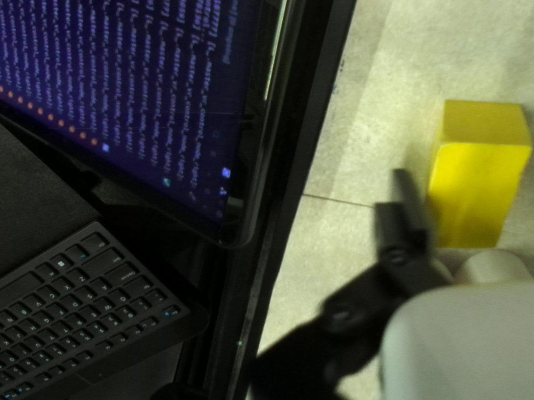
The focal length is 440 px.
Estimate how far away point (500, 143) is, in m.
0.13
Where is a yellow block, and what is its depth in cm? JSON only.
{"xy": [484, 143], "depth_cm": 13.0}
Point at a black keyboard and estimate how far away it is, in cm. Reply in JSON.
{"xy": [35, 339], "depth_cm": 44.0}
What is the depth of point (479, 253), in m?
0.20
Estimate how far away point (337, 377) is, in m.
0.10
